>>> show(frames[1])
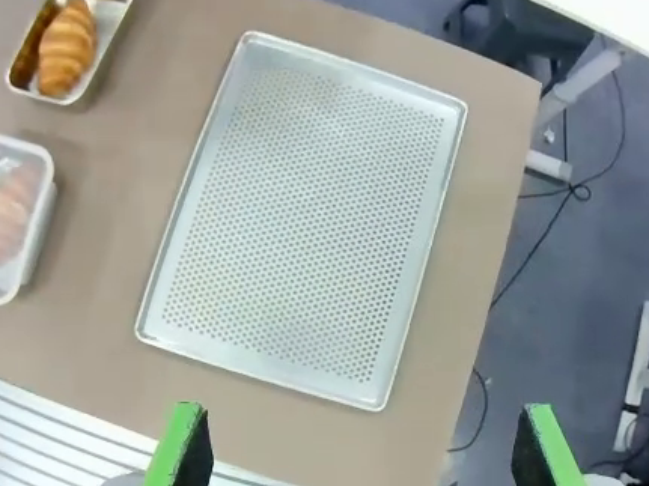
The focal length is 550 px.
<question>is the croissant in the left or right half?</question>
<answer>Left</answer>
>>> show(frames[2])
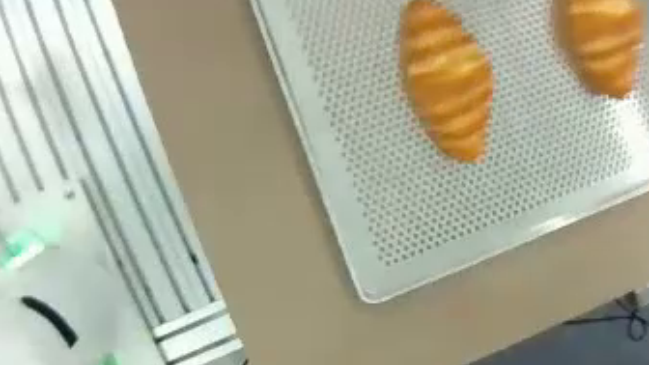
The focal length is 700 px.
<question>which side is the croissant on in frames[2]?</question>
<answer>Right</answer>
